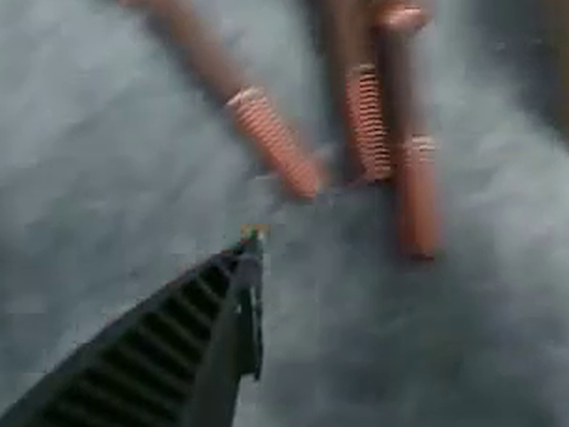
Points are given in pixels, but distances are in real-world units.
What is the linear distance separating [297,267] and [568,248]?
8.0 cm

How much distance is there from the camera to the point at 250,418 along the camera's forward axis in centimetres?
18.9

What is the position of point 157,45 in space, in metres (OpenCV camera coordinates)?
(-0.033, -0.044, 0.217)

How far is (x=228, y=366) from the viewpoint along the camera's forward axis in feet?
0.383

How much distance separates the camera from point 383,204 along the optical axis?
0.219 meters

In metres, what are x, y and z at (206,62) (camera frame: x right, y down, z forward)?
(-0.020, -0.038, 0.211)

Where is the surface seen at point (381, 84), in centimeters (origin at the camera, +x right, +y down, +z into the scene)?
(2.6, -3.5, 22.6)

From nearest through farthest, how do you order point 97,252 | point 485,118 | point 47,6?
point 97,252 < point 47,6 < point 485,118

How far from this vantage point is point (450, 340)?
21.0 centimetres

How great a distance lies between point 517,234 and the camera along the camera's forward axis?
8.99 inches

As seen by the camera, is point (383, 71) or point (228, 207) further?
point (383, 71)

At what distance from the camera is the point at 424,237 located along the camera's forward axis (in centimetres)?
21.2

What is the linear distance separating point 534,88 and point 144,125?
120mm

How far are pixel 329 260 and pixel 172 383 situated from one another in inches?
4.26

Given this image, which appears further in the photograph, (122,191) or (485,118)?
(485,118)

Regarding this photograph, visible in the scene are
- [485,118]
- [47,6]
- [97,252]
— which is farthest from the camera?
[485,118]

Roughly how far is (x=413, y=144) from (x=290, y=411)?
2.92 inches

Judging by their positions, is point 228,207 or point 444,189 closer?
point 228,207

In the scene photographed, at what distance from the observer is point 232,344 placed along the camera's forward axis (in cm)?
11.9

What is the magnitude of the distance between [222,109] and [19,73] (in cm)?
5.0

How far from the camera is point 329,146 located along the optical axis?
22.1 cm

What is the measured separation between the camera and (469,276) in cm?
21.9

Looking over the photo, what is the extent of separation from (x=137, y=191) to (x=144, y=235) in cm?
1.1
